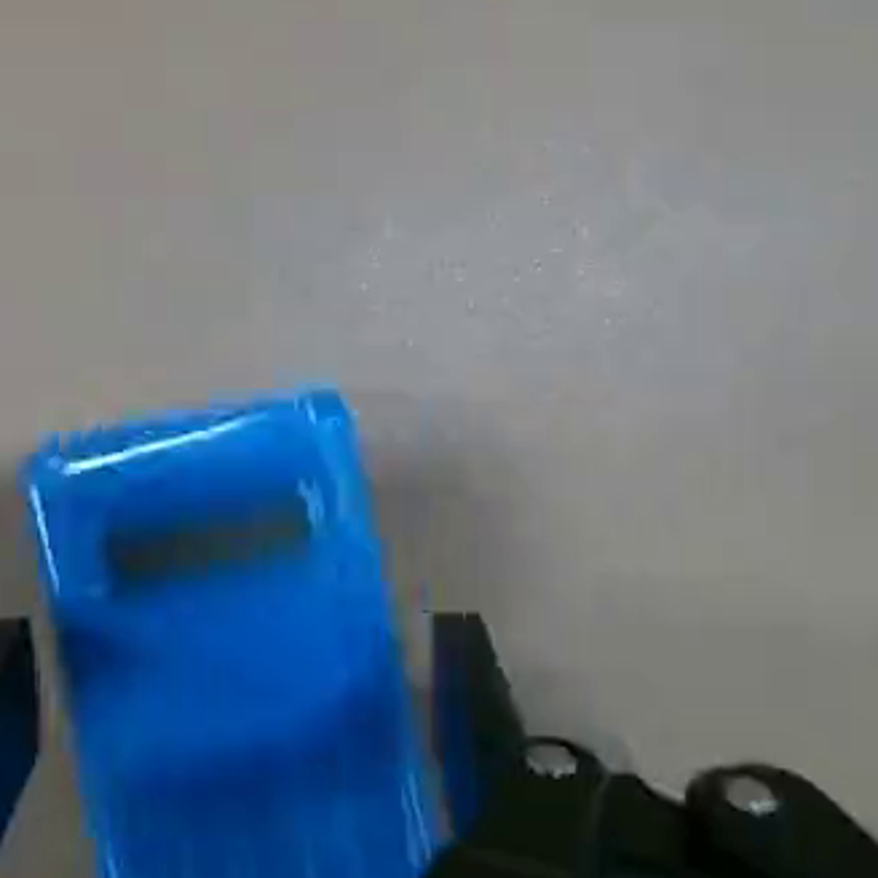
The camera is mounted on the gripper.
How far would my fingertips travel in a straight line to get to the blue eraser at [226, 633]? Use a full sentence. From the end effector fingertips to the blue eraser at [226, 633] it is 0.6 cm.
